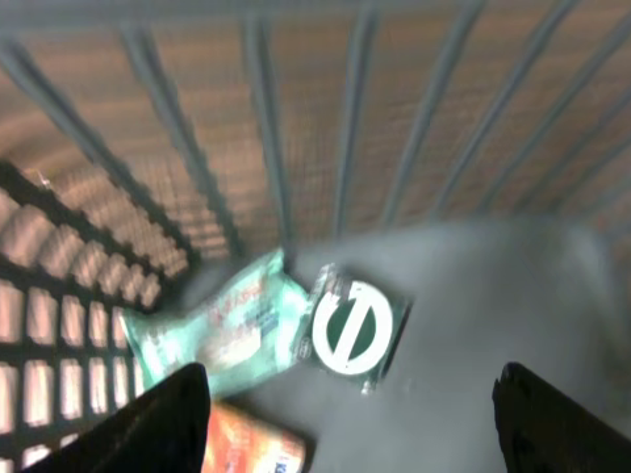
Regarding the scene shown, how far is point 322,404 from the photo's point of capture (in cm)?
30.4

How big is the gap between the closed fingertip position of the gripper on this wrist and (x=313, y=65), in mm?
114

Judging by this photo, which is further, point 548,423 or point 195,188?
point 195,188

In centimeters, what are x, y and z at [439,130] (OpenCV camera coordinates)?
(6.2, -5.3, 20.9)

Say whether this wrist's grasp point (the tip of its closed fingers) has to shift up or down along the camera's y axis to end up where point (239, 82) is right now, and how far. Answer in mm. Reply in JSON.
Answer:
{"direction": "up", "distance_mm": 90}

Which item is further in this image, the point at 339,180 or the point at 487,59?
the point at 339,180

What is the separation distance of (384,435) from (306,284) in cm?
12.1

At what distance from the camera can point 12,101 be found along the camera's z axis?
5.86 inches

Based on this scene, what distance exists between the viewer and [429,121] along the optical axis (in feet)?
0.658

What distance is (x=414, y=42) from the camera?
0.152m

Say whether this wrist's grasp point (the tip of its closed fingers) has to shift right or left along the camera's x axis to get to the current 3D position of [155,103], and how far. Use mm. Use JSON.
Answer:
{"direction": "left", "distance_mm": 65}

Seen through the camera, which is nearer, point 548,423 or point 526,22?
point 548,423

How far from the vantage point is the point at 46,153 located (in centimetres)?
17.5

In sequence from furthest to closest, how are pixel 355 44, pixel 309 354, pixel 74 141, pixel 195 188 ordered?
1. pixel 309 354
2. pixel 195 188
3. pixel 74 141
4. pixel 355 44

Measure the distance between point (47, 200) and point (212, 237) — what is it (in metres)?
0.106

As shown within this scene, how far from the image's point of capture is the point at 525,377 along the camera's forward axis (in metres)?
0.080

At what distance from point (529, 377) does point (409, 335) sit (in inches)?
9.70

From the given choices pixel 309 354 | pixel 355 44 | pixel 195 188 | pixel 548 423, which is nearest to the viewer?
pixel 548 423

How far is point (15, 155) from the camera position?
0.552ft

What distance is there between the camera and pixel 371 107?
0.184 metres

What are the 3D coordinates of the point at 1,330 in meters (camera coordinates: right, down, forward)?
(-0.128, 0.038, 0.183)

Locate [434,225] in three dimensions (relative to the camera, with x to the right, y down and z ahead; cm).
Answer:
(9.4, -0.9, 33.0)

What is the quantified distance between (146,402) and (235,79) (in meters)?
0.117

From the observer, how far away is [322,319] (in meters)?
0.287

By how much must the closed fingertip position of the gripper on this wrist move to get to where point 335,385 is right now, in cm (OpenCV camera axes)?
(0.8, 7.4, 21.3)

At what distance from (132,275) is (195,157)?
0.114 m

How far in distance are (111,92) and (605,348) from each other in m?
0.364
